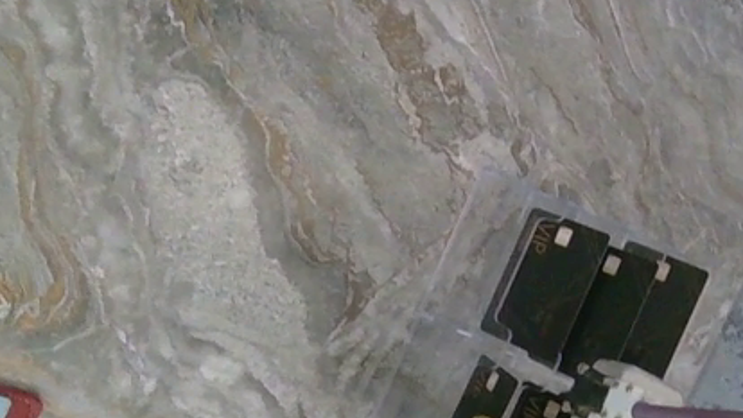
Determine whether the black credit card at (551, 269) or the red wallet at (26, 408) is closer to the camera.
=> The red wallet
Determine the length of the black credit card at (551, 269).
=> 0.08 m
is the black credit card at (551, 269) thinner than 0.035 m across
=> No
